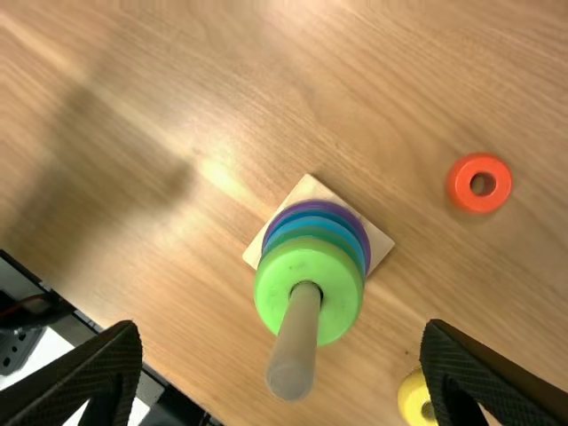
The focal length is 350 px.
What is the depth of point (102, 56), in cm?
28.5
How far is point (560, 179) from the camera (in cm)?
24.8
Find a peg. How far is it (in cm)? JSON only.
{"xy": [305, 333], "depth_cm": 12.0}
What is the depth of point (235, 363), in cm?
30.1
